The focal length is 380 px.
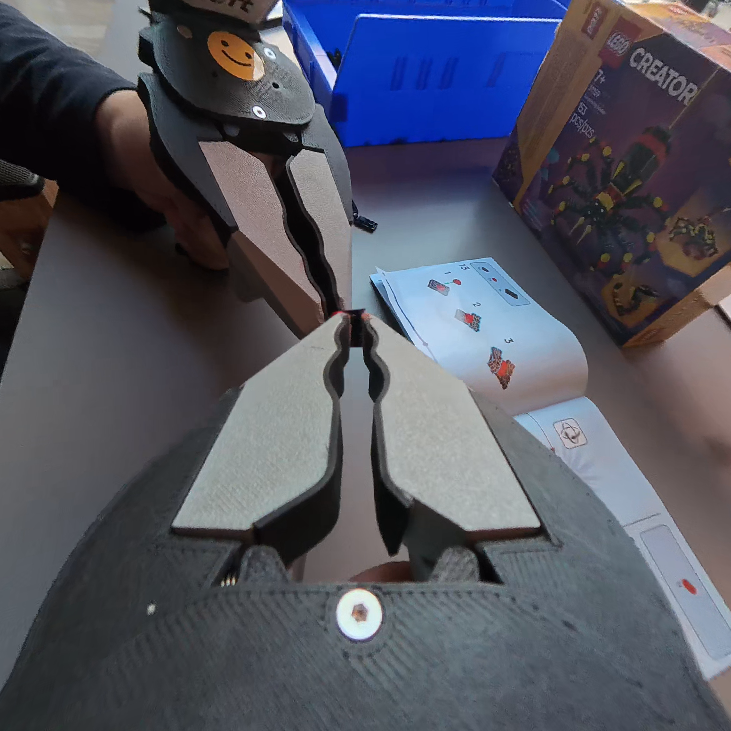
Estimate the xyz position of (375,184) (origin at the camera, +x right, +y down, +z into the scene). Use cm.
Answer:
(0.9, -16.2, 33.4)

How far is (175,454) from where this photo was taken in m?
0.077

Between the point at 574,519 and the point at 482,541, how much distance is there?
0.68 inches

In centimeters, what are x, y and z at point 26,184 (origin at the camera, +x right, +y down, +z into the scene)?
(-32.2, -17.3, 34.8)

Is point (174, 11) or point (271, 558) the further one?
point (174, 11)

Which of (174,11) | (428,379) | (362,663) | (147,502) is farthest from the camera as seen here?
(174,11)

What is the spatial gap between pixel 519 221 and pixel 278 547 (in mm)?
342

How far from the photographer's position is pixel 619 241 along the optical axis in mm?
251

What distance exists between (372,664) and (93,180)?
1.038 feet

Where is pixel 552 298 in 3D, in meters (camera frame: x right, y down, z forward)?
(0.141, -0.052, 0.288)

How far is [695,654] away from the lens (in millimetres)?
180

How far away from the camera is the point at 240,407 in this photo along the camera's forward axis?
0.089 m

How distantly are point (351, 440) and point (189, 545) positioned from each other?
0.494 feet

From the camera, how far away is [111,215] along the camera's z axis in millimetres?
273

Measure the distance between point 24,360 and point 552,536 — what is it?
267 millimetres

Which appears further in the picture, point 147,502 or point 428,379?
point 428,379

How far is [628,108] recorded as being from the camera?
0.749ft

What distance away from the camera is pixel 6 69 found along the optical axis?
0.214 metres

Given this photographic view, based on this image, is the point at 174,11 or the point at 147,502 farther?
the point at 174,11

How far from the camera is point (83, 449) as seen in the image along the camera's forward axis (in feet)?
0.623

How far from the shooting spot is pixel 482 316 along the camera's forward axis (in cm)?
24.5

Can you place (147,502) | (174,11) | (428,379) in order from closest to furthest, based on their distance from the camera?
(147,502) → (428,379) → (174,11)
